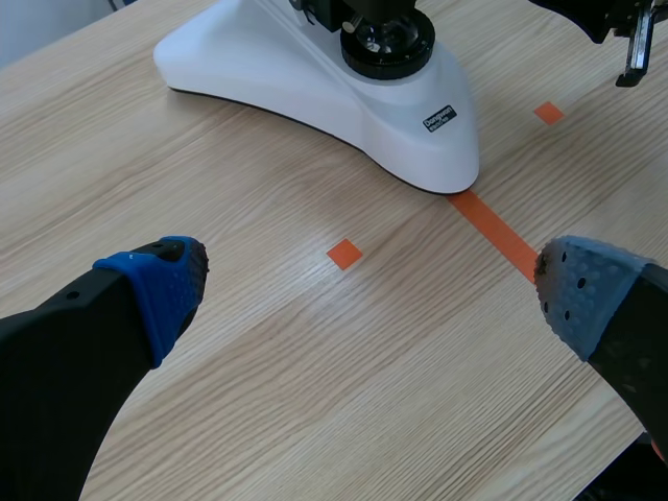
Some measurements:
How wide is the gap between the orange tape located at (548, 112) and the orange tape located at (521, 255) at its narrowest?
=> 9.7cm.
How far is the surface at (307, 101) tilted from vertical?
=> 9 degrees.
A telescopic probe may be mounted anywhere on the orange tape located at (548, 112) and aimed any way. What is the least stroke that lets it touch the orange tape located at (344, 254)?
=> 19.5cm.
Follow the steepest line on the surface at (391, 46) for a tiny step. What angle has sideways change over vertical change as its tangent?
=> 72 degrees.
